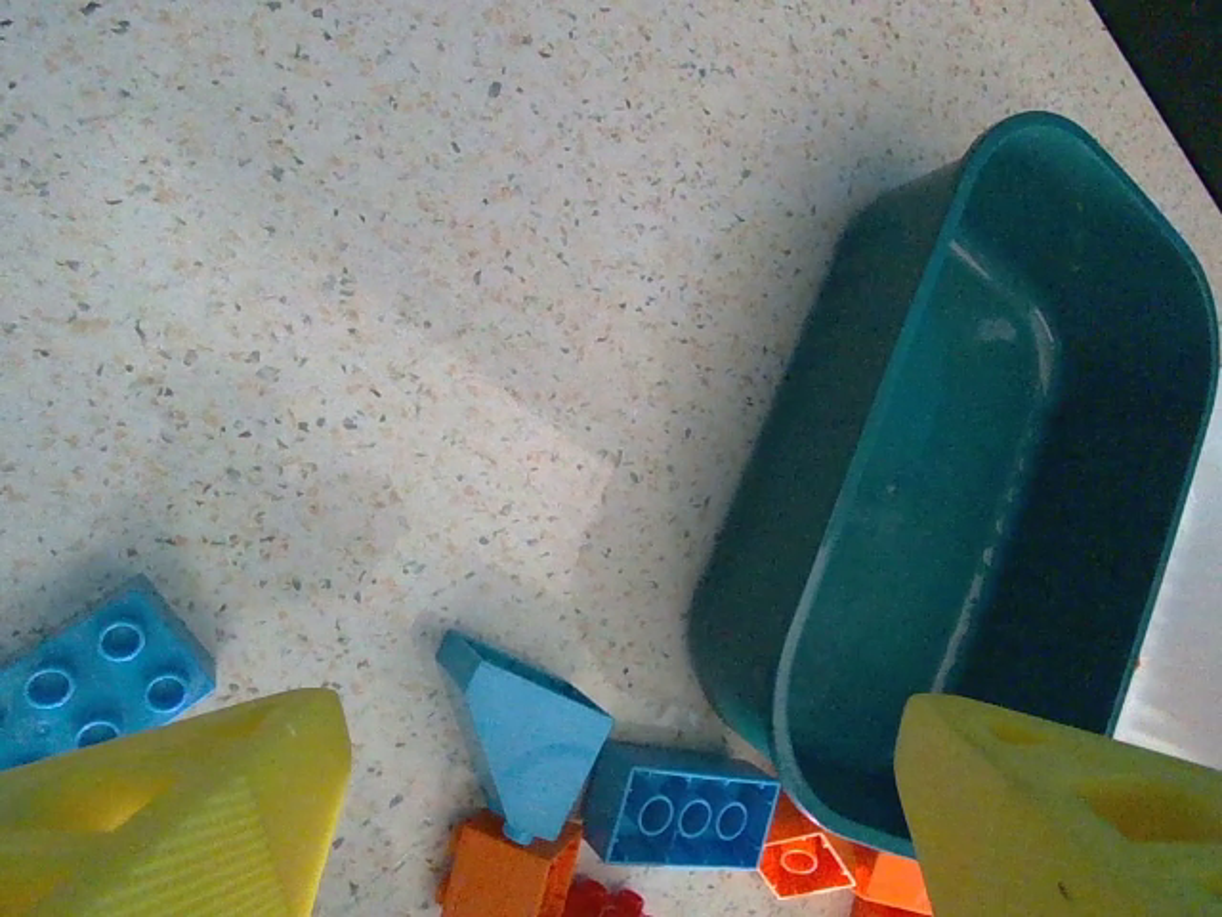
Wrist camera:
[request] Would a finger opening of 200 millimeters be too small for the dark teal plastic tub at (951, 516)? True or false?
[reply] false
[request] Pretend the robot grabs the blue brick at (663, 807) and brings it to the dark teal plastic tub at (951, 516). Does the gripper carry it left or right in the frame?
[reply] right
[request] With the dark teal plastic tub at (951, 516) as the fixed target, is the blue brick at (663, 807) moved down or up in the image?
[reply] up
